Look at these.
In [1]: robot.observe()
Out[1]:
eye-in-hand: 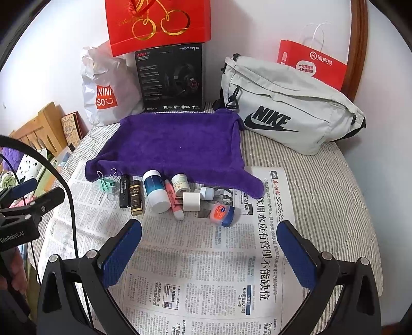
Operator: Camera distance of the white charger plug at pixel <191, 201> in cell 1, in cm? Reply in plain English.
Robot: Maybe 25.5 cm.
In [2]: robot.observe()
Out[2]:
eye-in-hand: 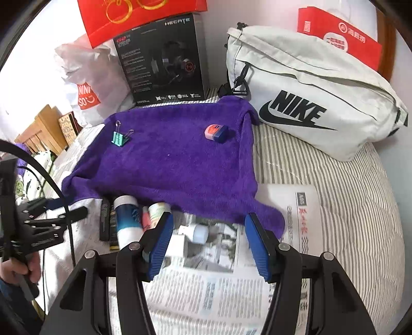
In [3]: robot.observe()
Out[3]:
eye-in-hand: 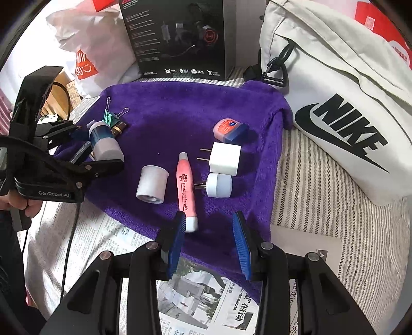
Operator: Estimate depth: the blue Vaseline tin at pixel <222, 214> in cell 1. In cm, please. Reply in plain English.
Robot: Roughly 24.4 cm from the viewpoint.
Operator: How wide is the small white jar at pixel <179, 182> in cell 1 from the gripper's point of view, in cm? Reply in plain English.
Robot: It measures about 2.8 cm.
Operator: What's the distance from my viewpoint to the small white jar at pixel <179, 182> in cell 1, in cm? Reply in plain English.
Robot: Around 27.5 cm.
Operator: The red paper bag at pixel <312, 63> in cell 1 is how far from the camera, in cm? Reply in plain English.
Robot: I'd estimate 30.4 cm.
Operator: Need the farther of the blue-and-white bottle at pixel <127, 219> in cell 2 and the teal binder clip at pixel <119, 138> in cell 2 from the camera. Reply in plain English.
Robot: I think the teal binder clip.
